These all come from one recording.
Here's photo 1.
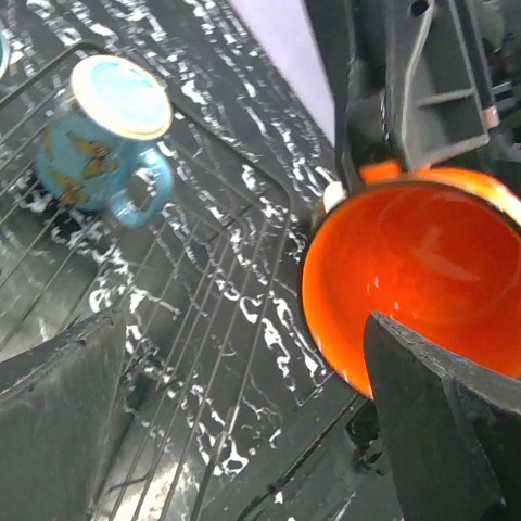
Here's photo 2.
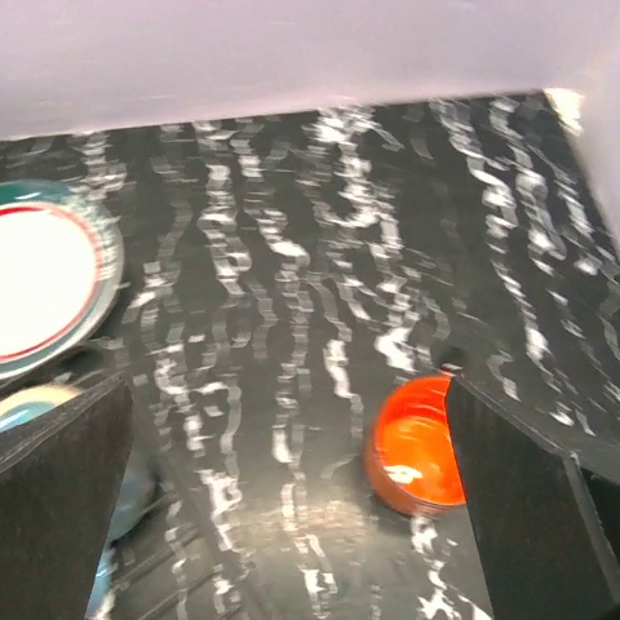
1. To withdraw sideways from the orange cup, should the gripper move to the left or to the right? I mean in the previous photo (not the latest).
Left
